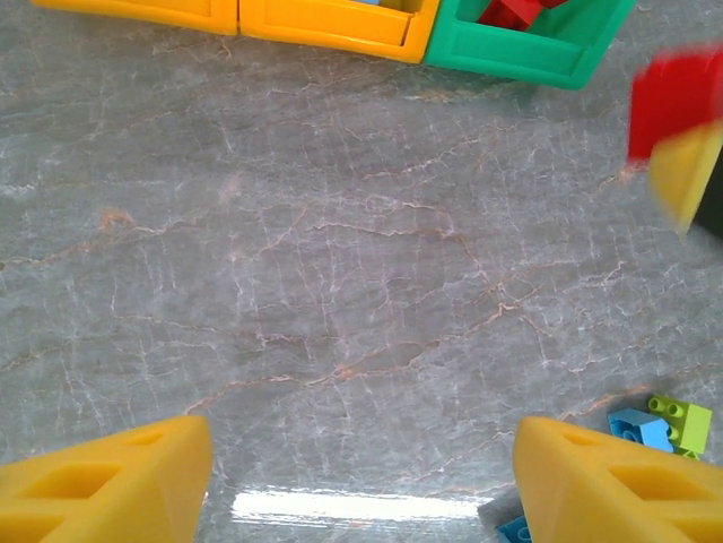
Looking through the camera, the held red lego located at 679,103 is about 0.17 metres away.
Looking through the camera, the spot at 520,203 is about 0.33 metres away.
Looking through the camera, the spot at 522,453 is about 0.09 metres away.
Looking through the camera, the spot at 150,137 is about 0.29 metres away.
Looking through the camera, the spot at 601,359 is about 0.34 metres away.
Looking through the camera, the spot at 210,136 is about 0.30 metres away.
From the spot at 522,453 to the held red lego located at 679,103 it is 0.16 metres.
Seen from the camera, the spot at 224,412 lies at a depth of 0.29 metres.
